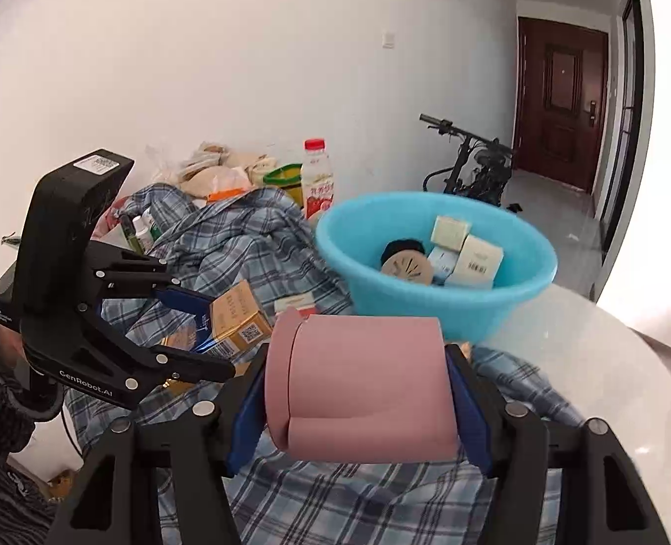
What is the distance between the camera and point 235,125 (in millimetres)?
846

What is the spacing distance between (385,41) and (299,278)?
4.267 ft

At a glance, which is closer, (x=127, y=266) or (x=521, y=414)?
(x=521, y=414)

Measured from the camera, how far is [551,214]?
232.3 centimetres

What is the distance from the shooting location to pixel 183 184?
2.353 feet

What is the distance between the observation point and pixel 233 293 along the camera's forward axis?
0.210 meters

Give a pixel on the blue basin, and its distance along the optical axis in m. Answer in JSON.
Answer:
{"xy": [457, 305], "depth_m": 0.237}

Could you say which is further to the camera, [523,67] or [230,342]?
[523,67]

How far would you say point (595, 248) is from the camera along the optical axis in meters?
1.805

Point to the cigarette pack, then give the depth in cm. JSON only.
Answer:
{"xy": [240, 319], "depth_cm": 18.1}

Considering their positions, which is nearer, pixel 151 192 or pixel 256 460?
pixel 256 460

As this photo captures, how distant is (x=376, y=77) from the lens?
1.190 meters

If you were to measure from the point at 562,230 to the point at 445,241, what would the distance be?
2432 mm

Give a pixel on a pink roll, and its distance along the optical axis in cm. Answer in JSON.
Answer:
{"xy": [363, 389], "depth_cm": 9.1}

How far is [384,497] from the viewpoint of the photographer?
0.663 feet

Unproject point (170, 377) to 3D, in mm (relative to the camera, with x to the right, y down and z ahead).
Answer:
(-96, 60, 150)

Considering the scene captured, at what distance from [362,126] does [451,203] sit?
96.4 cm

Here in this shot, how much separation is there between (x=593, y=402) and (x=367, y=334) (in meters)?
0.355

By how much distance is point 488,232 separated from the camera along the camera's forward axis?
0.430m

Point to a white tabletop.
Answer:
(630,408)

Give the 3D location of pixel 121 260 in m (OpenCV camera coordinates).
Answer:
(-0.165, -0.009, 0.192)
